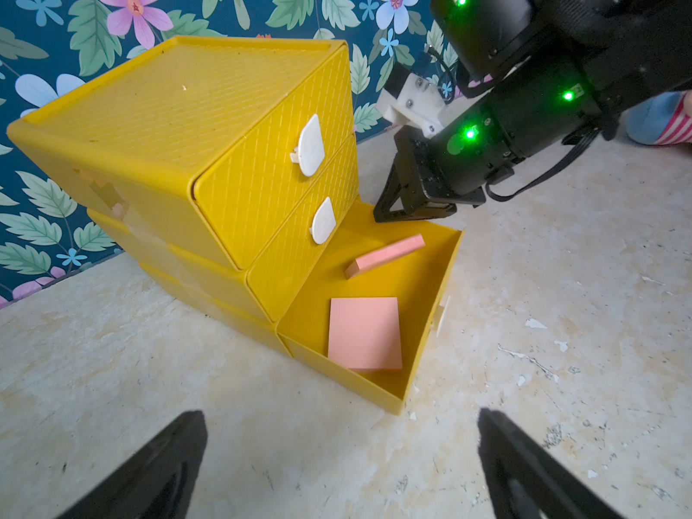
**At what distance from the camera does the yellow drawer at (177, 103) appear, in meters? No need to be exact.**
Around 0.21 m

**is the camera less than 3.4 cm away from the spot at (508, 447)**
No

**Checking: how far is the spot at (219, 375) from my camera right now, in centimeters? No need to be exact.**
Around 32 cm

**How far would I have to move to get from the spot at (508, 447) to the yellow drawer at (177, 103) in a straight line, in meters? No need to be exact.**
Around 0.26 m

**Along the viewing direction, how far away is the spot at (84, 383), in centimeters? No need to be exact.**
Around 33 cm

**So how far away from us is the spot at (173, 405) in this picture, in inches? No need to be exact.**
Around 12 in

